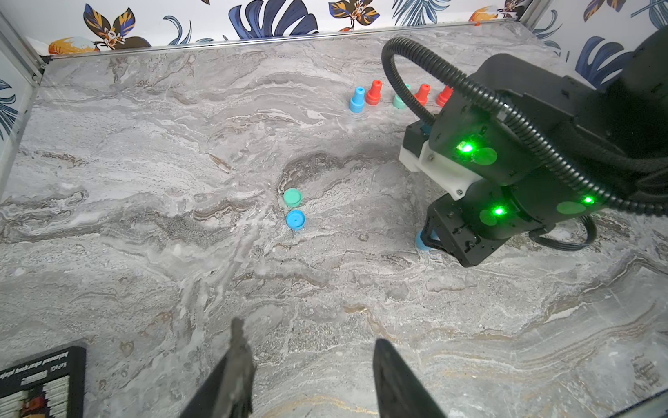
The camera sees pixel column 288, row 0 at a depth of 574 mm.
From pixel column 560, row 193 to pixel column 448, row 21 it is 714 mm.
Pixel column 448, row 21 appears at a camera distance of 728 mm.
